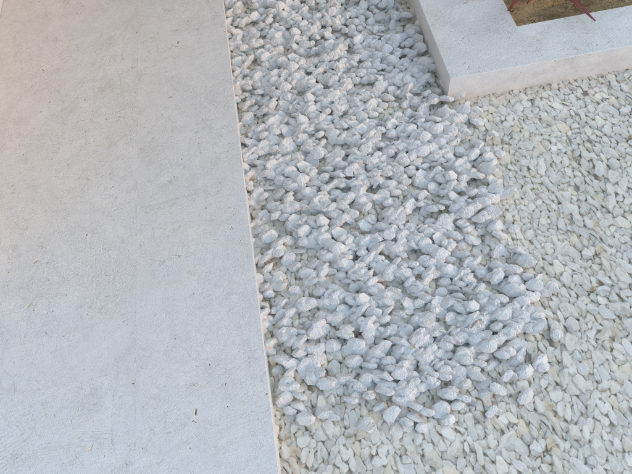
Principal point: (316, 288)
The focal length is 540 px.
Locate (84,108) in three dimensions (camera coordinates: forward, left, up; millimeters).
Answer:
(2257, 957, 744)

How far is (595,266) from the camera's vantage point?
176cm

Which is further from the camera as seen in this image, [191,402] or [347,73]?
[347,73]

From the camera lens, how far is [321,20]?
2.42 m

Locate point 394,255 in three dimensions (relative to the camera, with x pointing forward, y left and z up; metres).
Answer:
(1.82, -0.26, 0.11)

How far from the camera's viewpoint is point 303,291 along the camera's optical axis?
1.81 meters

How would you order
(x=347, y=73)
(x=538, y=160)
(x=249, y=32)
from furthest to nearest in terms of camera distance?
(x=249, y=32), (x=347, y=73), (x=538, y=160)

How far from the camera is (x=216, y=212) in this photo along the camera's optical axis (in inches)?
76.3

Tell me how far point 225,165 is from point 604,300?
138 centimetres

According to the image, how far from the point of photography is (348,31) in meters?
2.39

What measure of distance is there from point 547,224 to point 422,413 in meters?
0.80

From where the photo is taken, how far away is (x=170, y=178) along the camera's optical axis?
2.03 m

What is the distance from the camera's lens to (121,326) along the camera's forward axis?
175cm

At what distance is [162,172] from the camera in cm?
205

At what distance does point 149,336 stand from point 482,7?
1.86 m

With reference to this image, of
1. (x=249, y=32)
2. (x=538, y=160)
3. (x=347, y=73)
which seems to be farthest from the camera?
(x=249, y=32)

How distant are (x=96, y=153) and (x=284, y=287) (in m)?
0.98

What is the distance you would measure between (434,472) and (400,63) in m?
1.62

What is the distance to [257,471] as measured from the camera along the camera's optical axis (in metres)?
1.50

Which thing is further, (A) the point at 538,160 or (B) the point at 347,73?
(B) the point at 347,73

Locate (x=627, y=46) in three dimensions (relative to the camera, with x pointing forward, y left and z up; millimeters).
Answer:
(2061, -1180, 915)

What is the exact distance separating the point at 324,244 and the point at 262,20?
4.18 feet

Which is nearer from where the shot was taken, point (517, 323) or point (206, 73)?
point (517, 323)
